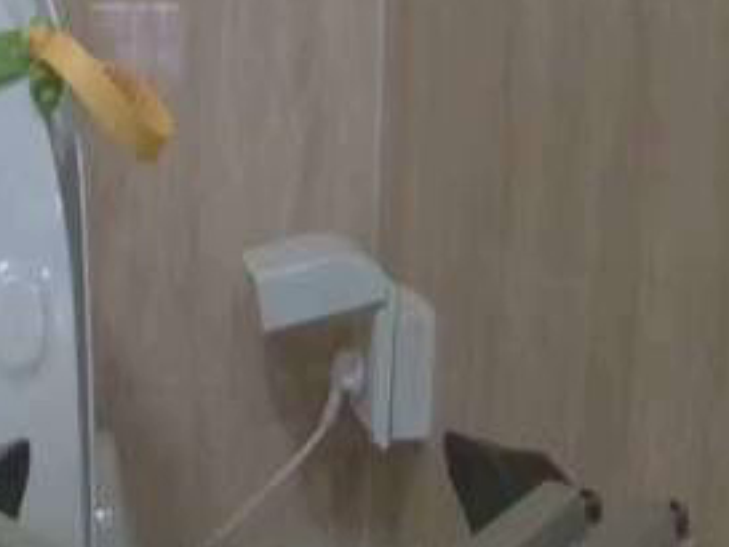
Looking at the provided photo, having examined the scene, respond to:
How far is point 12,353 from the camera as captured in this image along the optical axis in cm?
42.6

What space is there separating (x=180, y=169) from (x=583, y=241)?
387 millimetres

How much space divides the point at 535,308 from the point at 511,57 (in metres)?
0.138

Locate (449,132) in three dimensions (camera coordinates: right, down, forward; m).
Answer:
(0.068, -0.089, 0.741)

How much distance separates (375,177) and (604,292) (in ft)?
1.116

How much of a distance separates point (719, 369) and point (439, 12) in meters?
0.388

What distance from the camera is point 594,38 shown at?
0.546 metres

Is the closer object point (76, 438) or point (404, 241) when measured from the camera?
point (76, 438)

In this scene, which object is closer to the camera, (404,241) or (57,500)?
(57,500)

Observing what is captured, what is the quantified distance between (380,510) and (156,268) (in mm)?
269

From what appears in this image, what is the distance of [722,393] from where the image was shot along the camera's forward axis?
445 millimetres

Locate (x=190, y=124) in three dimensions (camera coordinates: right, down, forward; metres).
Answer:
(-0.162, -0.105, 0.791)

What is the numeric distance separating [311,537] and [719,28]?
0.522 meters

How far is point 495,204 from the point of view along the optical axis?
0.665 metres

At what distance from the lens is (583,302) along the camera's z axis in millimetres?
555

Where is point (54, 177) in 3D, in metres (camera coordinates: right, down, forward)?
(-0.172, -0.040, 0.461)

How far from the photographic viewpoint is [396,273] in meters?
0.835

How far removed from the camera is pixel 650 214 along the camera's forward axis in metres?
0.494

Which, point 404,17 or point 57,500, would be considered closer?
point 57,500

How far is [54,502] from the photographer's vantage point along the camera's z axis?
16.67 inches

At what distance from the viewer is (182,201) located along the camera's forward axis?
79.3 centimetres
